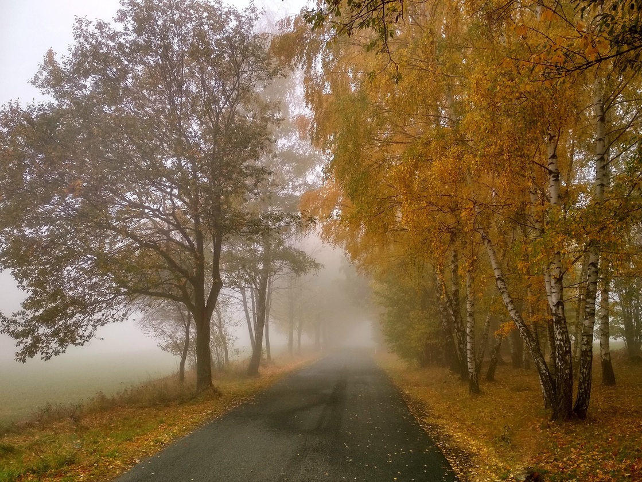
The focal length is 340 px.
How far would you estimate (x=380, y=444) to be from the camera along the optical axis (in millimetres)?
7101

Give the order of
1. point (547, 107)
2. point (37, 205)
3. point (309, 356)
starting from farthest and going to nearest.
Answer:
point (309, 356) > point (37, 205) > point (547, 107)

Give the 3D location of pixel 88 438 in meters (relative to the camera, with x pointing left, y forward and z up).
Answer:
(5.21, 7.63, -4.40)

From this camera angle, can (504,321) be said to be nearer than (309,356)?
Yes

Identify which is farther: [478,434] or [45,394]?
[45,394]

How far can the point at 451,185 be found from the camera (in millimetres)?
8800

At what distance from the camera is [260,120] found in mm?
13488

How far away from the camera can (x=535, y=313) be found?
41.3 feet

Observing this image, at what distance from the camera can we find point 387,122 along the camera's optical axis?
1082 centimetres

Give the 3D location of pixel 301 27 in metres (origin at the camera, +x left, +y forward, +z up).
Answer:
(0.62, 10.97, 6.81)

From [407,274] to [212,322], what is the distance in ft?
39.9

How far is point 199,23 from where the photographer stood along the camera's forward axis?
1154 centimetres

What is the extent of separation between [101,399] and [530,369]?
17.9 meters

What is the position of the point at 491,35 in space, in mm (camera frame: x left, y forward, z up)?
(-3512, 7111, 4217)

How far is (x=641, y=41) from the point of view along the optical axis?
13.0 ft

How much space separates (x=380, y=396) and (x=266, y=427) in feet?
18.4

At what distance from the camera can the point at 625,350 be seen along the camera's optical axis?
896 inches

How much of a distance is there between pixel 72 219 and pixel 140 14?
22.6 ft

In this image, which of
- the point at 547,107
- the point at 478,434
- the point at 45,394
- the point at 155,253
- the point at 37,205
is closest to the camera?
the point at 547,107

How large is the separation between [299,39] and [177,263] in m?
9.82

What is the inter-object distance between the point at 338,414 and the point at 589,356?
20.2ft

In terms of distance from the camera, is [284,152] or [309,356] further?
[309,356]

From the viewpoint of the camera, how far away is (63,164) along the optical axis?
9.99 meters
